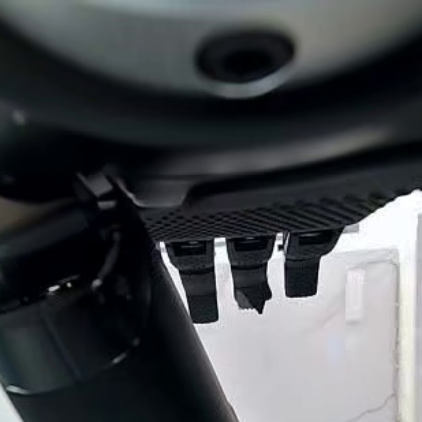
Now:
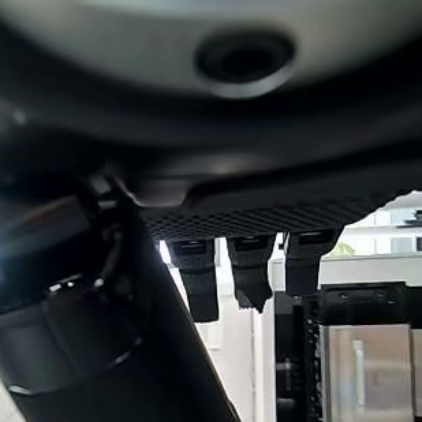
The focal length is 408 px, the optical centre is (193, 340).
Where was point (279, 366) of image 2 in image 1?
out of view
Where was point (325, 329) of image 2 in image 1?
out of view
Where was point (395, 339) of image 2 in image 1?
out of view
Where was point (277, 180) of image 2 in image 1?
on the gripper
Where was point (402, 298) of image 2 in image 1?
out of view
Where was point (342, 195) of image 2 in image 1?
on the gripper
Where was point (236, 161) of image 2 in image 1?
on the gripper
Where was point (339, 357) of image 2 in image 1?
out of view
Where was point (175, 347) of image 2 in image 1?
on the gripper
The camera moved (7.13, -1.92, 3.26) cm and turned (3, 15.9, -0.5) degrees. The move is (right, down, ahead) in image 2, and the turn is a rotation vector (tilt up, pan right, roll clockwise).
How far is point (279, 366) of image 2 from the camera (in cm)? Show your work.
Match in image 1: out of view, so can't triangulate
Estimated depth: about 135.9 cm
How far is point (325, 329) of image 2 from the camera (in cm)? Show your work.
Match in image 1: out of view, so can't triangulate
Estimated depth: about 112.8 cm
